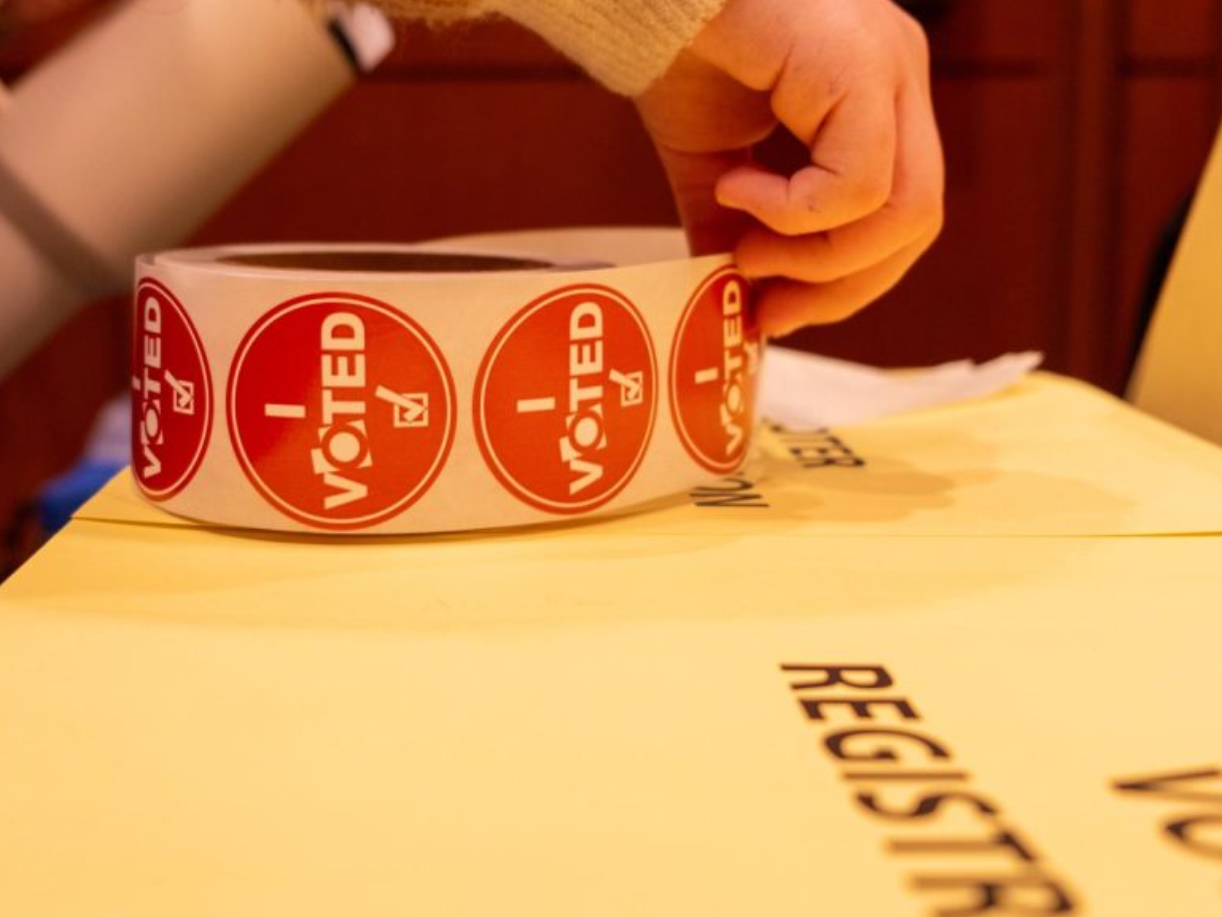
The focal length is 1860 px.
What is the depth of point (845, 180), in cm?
44.7
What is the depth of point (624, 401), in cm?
46.4
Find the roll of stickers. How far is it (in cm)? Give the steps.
Pixel: (436, 379)
Edge pixels: (132, 397), (756, 368)
Size in pixels = sqrt((756 - 132)^2 + (397 - 368)^2) = 625 px
True size ≈ 15.2 cm
Distance from the camera = focal length * true size / size in pixels = 1860 * 15.2 / 625 = 45.2 cm
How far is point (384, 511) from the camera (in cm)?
44.9
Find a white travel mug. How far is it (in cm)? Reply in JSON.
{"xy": [93, 167], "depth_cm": 63.8}
